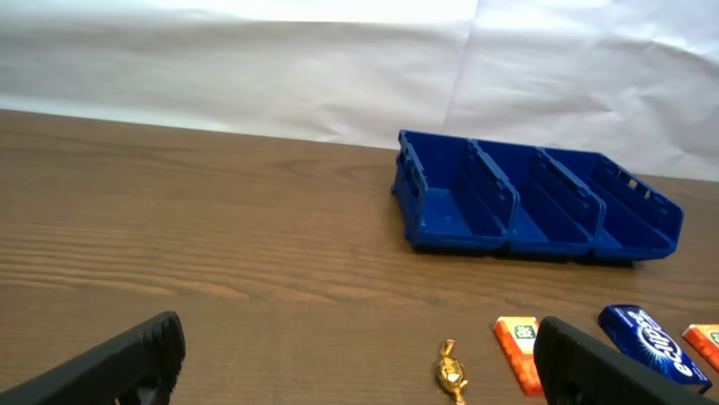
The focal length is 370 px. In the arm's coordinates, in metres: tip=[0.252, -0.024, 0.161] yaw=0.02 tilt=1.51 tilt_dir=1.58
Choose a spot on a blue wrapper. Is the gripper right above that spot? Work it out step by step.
Blue wrapper: pixel (643, 341)
Going straight down, the gripper lands: below the image
Offset right in the image ≈ 0.257 m
Offset up in the image ≈ 0.152 m
Image right, in the arm's axes = (cos(yaw), sin(yaw)) = (cos(0.02), sin(0.02)) = (1.000, 0.020)
Image up, in the arm's axes = (-sin(yaw), cos(yaw)) = (-0.020, 1.000)
Move = offset right × image right + offset up × image up = 0.257 × (1.000, 0.020) + 0.152 × (-0.020, 1.000) = (0.254, 0.157) m
New position = tip + move = (0.252, -0.024) + (0.254, 0.157) = (0.506, 0.133) m
Length of the move = √(0.254² + 0.157²) = 0.299 m
Lined up (within 0.02 m)? 0.299 ≥ 0.02, so no
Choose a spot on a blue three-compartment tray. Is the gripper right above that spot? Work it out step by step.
Blue three-compartment tray: pixel (510, 198)
Going straight down, the gripper lands: below the image
Offset right in the image ≈ 0.159 m
Offset up in the image ≈ 0.266 m
Image right, in the arm's axes = (cos(yaw), sin(yaw)) = (cos(0.02), sin(0.02)) = (1.000, 0.020)
Image up, in the arm's axes = (-sin(yaw), cos(yaw)) = (-0.020, 1.000)
Move = offset right × image right + offset up × image up = 0.159 × (1.000, 0.020) + 0.266 × (-0.020, 1.000) = (0.154, 0.269) m
New position = tip + move = (0.252, -0.024) + (0.154, 0.269) = (0.406, 0.245) m
Length of the move = √(0.154² + 0.269²) = 0.310 m
Lined up (within 0.02 m)? 0.310 ≥ 0.02, so no
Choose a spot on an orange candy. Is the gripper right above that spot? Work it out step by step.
Orange candy: pixel (515, 327)
Going straight down, the gripper lands: below the image
Offset right in the image ≈ 0.153 m
Offset up in the image ≈ 0.157 m
Image right, in the arm's axes = (cos(yaw), sin(yaw)) = (cos(0.02), sin(0.02)) = (1.000, 0.020)
Image up, in the arm's axes = (-sin(yaw), cos(yaw)) = (-0.020, 1.000)
Move = offset right × image right + offset up × image up = 0.153 × (1.000, 0.020) + 0.157 × (-0.020, 1.000) = (0.150, 0.160) m
New position = tip + move = (0.252, -0.024) + (0.150, 0.160) = (0.402, 0.136) m
Length of the move = √(0.150² + 0.160²) = 0.219 m
Lined up (within 0.02 m)? 0.219 ≥ 0.02, so no
